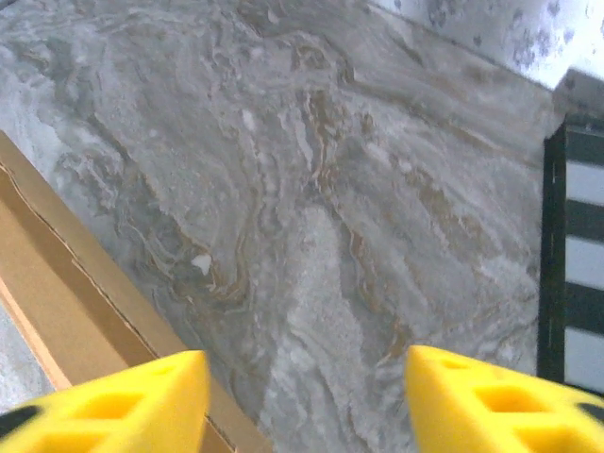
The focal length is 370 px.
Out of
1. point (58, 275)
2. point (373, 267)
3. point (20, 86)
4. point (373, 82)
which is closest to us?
point (58, 275)

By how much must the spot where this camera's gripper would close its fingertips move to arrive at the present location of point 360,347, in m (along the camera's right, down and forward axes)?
(0.049, 0.071, 0.231)

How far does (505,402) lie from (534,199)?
14.39 inches

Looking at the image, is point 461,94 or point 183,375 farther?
point 461,94

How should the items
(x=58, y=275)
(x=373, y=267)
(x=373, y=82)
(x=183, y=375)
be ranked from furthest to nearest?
(x=373, y=82), (x=373, y=267), (x=58, y=275), (x=183, y=375)

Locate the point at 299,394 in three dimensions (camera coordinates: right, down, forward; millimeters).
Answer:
(-3, 143, 311)

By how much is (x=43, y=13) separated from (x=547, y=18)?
0.659 meters

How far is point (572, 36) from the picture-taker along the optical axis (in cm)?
37.9

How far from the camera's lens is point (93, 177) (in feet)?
1.352

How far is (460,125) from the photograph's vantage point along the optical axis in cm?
41.6

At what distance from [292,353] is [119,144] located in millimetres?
310

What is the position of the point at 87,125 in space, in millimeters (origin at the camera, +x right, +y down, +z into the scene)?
(-262, -123, 444)

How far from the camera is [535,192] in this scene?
376 millimetres

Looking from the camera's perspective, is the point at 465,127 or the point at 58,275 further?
the point at 465,127

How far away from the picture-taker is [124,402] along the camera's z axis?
0.235ft

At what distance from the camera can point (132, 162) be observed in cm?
41.8

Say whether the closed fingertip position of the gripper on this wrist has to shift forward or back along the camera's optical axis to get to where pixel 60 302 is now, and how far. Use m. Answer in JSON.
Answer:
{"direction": "forward", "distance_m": 0.089}

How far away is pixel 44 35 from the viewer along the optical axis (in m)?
0.515

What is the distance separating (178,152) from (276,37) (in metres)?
0.210

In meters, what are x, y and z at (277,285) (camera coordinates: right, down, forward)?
(-0.024, 0.056, 0.351)

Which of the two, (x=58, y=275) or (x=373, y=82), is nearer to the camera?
(x=58, y=275)

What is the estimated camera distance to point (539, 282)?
33.9 centimetres

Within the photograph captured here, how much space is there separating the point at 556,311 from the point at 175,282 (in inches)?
13.31

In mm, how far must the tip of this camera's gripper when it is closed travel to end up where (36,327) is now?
156

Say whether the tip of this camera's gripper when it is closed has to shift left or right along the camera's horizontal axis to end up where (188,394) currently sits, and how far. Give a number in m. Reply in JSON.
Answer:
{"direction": "left", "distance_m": 0.027}

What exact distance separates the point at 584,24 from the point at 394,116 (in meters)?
0.200

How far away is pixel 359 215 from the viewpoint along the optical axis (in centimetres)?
37.7
